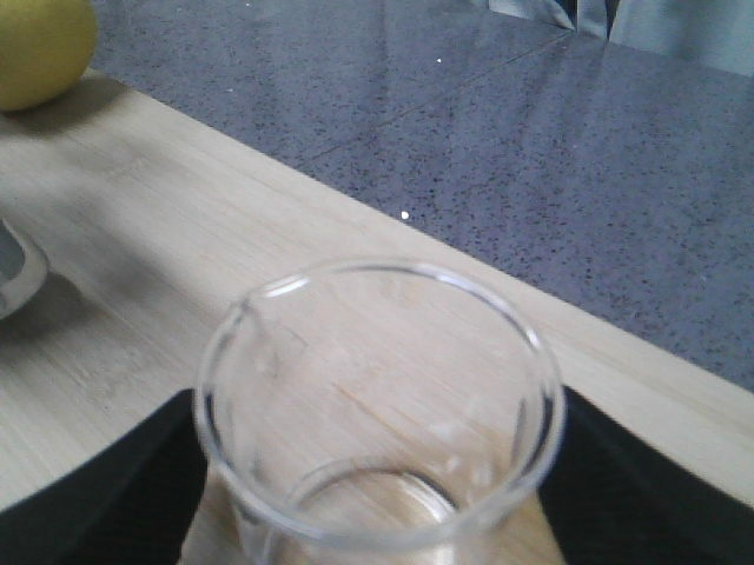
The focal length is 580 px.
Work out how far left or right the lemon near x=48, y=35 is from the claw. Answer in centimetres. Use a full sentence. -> To be in line with the lemon near x=48, y=35, the fingertips should slide 14cm left.
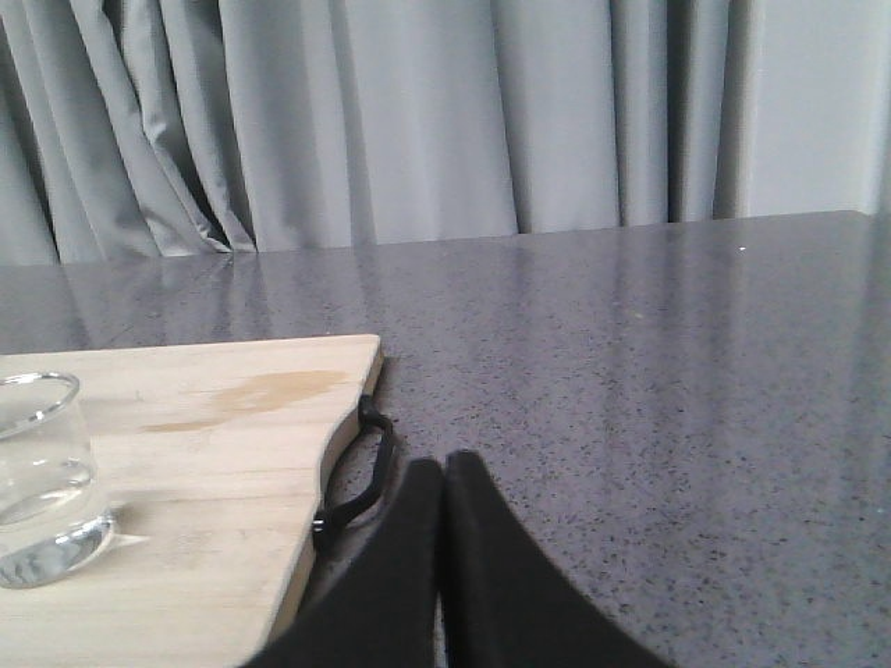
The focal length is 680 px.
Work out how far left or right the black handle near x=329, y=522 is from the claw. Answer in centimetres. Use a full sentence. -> To be in line with the black handle near x=329, y=522, the fingertips should slide 5cm left.
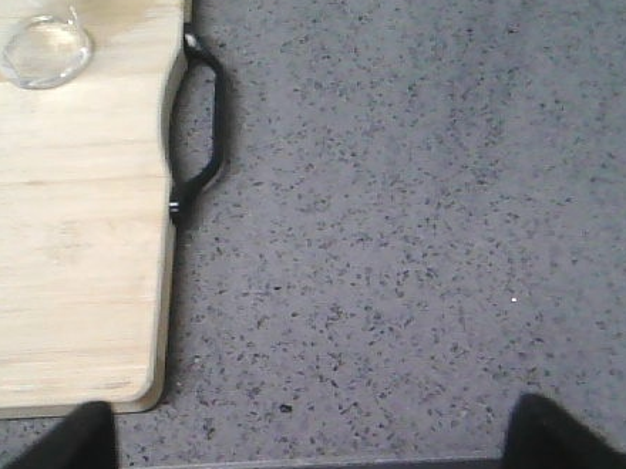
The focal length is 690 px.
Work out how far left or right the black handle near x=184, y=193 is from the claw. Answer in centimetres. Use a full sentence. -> To be in line with the black handle near x=184, y=193, the fingertips should slide 6cm left.
